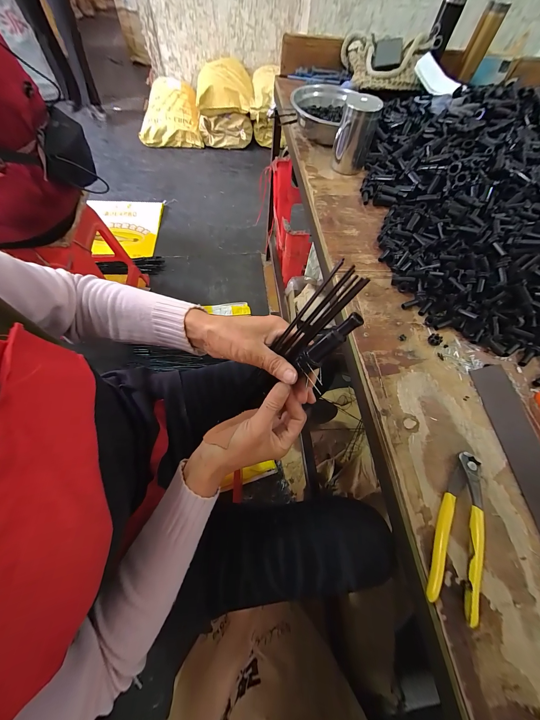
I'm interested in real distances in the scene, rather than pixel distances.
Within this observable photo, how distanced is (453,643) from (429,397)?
257 mm

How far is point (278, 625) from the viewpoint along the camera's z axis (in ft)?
1.730

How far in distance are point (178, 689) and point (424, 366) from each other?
0.991m

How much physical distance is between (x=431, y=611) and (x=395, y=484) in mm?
117

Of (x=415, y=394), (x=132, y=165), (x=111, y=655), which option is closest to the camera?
(x=111, y=655)

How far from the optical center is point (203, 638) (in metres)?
0.718

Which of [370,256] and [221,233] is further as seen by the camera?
[221,233]

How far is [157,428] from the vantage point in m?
0.390

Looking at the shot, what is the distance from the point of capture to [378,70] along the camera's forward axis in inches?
28.09

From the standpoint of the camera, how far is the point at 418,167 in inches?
22.26

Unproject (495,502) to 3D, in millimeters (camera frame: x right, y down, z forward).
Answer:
(275, 174, 302)

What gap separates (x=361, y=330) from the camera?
15.92 inches

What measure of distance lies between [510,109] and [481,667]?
106.1 centimetres

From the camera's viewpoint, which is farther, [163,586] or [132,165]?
[132,165]

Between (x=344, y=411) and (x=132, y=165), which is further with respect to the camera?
(x=132, y=165)

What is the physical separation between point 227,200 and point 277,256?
2.253ft

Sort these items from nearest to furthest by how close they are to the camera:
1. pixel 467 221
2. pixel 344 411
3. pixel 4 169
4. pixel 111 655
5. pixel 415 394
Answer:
pixel 111 655, pixel 415 394, pixel 467 221, pixel 4 169, pixel 344 411

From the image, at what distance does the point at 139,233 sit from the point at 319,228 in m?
1.365

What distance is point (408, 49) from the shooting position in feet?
2.353

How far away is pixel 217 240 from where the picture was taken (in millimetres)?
1500

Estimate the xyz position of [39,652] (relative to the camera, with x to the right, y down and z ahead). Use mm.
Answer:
(-144, 183, 155)

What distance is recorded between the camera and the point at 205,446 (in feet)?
0.895

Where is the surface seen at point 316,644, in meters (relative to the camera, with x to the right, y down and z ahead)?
(0.100, 0.608, 0.530)
